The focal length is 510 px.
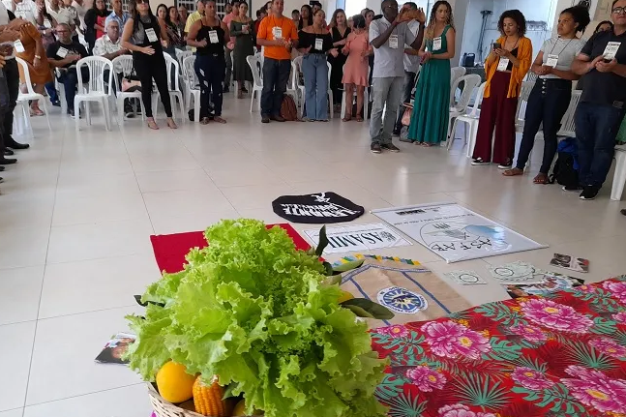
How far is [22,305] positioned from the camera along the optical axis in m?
2.21

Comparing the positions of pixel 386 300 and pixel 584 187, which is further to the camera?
pixel 584 187

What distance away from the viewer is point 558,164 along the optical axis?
14.2 ft

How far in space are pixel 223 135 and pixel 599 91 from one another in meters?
3.70

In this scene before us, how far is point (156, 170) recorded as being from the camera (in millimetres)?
4244

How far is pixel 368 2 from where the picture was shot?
32.2 ft

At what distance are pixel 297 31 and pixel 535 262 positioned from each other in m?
5.13

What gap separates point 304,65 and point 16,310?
525 centimetres

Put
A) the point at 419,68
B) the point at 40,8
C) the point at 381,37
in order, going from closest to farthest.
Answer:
1. the point at 381,37
2. the point at 419,68
3. the point at 40,8

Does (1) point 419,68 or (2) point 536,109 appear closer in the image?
(2) point 536,109

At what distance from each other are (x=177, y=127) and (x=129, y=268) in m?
3.79

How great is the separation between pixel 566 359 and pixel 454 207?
8.42 feet

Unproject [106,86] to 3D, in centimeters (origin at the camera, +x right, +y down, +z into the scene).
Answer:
(-283, -168, 699)

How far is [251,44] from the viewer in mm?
8117

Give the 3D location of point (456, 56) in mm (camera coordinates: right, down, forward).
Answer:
(2338, -2480, 8240)

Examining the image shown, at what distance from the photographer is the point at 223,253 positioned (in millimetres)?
862

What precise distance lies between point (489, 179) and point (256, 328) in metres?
4.08

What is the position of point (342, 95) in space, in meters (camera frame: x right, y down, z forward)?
(0.45, -1.77, 7.92)

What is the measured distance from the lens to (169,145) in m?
5.14

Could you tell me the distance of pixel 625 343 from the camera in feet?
4.13

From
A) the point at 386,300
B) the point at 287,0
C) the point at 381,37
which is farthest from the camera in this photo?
the point at 287,0

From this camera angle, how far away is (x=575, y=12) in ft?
13.1

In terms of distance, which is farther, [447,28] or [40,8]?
[40,8]
